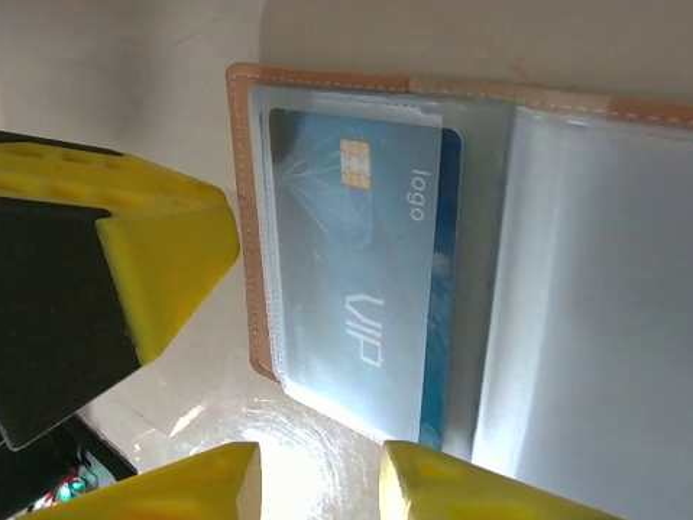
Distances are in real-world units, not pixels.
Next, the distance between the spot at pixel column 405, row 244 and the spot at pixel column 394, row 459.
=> about 56 millimeters
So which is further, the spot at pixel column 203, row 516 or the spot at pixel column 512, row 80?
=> the spot at pixel column 512, row 80
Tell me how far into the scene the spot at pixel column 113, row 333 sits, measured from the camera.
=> about 119 millimeters
